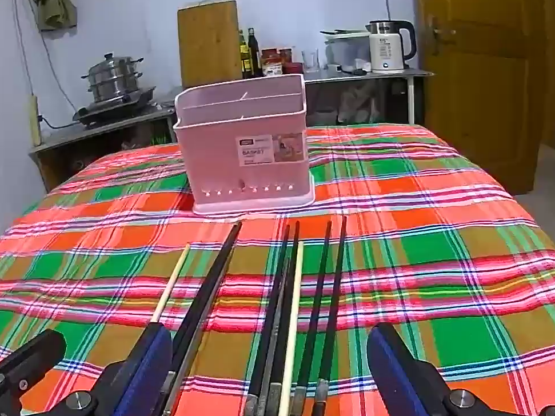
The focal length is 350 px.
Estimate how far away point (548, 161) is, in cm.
209.3
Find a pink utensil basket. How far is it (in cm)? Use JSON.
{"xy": [242, 140], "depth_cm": 36.5}
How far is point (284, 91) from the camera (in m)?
0.411
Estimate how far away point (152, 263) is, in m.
0.337
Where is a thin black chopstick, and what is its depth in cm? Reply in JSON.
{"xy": [318, 411], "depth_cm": 17.9}
